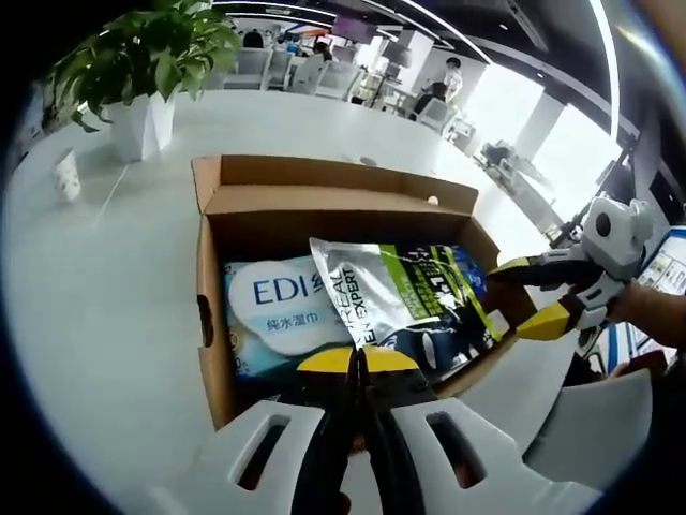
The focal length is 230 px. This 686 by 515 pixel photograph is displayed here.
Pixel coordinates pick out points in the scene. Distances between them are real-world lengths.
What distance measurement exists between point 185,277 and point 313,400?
0.19 m

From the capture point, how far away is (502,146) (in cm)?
342.3

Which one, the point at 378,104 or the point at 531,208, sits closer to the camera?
the point at 531,208

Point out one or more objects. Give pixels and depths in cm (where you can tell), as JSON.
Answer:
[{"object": "white table", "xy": [97, 311]}, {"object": "silver-green soft pouch", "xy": [397, 295], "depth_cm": 15.8}, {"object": "blue-white wet wipes pack", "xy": [273, 306], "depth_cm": 13.6}]

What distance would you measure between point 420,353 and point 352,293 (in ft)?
0.20

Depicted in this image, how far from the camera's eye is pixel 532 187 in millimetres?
1718

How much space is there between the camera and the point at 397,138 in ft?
2.21

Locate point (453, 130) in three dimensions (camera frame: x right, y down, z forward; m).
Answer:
(2.056, -2.405, 3.848)

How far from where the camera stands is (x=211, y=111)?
1.461ft

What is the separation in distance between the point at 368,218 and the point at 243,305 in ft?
0.40

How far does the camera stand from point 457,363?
0.14m

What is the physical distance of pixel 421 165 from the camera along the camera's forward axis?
22.47 inches

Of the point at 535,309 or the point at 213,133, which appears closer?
the point at 535,309

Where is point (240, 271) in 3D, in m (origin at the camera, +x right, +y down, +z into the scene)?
(-0.079, 0.016, 0.145)

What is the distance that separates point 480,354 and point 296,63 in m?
3.13

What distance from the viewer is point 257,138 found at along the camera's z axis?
1.295ft

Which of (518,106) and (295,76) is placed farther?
(518,106)

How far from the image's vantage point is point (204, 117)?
16.14 inches
